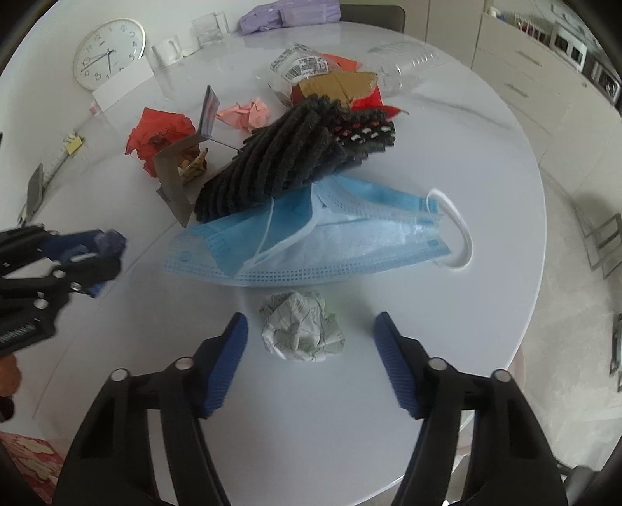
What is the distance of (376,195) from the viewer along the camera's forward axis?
0.125 meters

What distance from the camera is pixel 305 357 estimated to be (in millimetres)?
101

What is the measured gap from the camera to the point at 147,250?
160 millimetres

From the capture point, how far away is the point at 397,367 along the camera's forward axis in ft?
0.265

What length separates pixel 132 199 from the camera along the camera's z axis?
189mm

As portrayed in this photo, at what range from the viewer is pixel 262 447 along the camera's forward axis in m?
0.099

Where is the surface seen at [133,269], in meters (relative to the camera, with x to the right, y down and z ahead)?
(-0.142, 0.010, 0.154)

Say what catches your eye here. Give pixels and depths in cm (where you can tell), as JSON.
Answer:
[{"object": "purple bag", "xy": [287, 14]}, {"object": "light blue face mask", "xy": [311, 241]}, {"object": "crumpled white printed paper ball", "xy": [302, 331], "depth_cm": 10.2}, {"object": "clear plastic bottle", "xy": [404, 62]}, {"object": "glass cup", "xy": [207, 25]}, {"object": "wall clock", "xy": [109, 52]}]

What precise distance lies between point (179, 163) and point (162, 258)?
0.080m

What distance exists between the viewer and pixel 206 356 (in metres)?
0.078

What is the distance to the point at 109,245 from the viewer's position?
0.407 feet

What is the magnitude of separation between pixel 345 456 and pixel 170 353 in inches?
4.75

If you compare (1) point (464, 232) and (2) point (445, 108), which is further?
(2) point (445, 108)

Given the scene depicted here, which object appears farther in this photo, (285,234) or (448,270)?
(448,270)

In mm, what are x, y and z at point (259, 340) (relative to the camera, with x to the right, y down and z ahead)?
(-29, 47, 126)

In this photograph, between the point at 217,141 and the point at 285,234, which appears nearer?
the point at 285,234

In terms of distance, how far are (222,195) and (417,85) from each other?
0.991 ft
